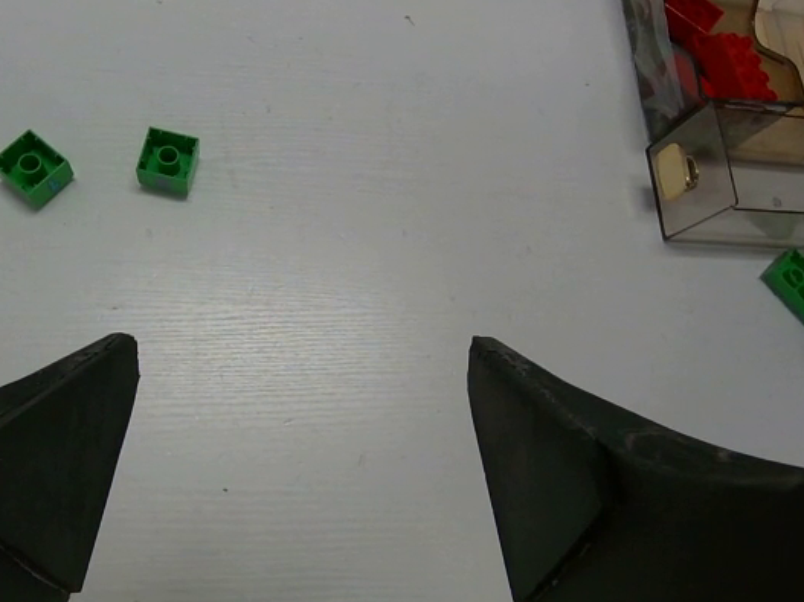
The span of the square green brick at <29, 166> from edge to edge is 3.9 cm.
